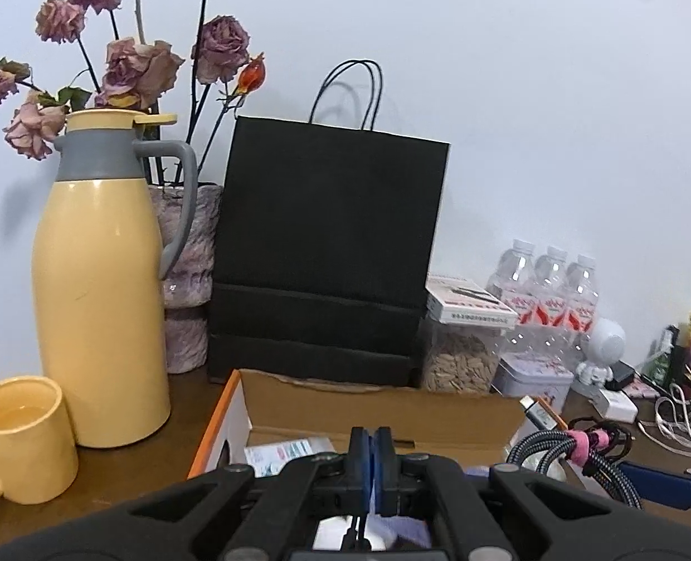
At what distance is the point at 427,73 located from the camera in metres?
0.530

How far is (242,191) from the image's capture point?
45.6 centimetres

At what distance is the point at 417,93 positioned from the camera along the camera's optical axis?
53.7 cm

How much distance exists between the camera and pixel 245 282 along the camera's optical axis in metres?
0.477

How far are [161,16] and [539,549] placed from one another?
694mm

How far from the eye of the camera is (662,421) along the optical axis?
49.1 cm

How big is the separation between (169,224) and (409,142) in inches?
11.11

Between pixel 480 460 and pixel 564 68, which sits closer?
pixel 480 460

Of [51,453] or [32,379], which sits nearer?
[51,453]

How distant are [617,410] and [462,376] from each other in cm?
26.7

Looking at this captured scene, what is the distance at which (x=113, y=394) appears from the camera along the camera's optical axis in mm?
324

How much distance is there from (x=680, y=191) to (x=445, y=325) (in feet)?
1.851

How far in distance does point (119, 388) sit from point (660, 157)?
86.6 cm

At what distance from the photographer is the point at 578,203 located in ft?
1.904

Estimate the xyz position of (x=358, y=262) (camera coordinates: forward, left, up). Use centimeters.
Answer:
(47.6, -1.4, 2.1)

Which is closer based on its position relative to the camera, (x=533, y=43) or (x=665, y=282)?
(x=533, y=43)

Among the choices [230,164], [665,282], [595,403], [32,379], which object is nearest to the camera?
[32,379]

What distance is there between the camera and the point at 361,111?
54.1cm

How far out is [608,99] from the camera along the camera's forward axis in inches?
21.25

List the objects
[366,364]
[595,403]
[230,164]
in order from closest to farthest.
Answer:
[230,164], [366,364], [595,403]

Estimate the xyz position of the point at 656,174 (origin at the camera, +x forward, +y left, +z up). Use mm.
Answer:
(571, -545, 215)

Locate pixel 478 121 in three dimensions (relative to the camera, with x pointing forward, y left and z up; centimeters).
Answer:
(54.8, -18.6, 23.6)

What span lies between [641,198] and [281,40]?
0.633m
